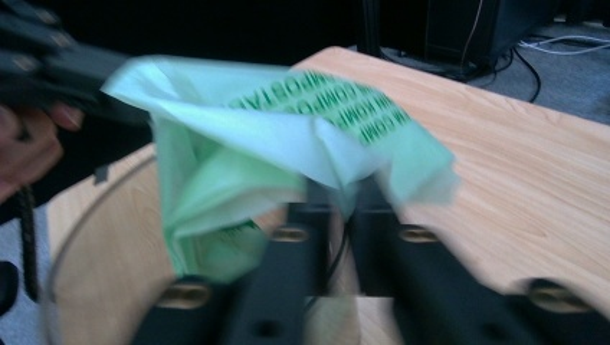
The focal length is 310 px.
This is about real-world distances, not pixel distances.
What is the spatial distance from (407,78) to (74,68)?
0.493m

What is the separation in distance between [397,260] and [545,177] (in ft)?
1.155

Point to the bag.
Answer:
(275, 137)

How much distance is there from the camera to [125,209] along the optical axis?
209 mm

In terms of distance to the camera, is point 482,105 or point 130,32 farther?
point 130,32

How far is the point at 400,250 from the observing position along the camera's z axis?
0.066 m

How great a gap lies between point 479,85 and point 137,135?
1564mm

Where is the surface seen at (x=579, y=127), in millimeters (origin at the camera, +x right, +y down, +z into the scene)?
(325, -53, 368)

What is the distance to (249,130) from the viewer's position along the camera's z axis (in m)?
0.104

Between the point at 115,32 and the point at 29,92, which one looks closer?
the point at 29,92

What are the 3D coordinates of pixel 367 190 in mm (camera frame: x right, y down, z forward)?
(18, 5, 92)

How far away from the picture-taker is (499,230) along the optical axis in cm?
29.5

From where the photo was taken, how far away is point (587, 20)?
164.5cm

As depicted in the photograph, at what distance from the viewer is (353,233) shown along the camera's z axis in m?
0.081

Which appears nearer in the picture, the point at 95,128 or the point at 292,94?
the point at 292,94

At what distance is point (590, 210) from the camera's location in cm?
29.0

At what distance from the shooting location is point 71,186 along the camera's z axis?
1.203m

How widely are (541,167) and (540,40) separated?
1779 millimetres
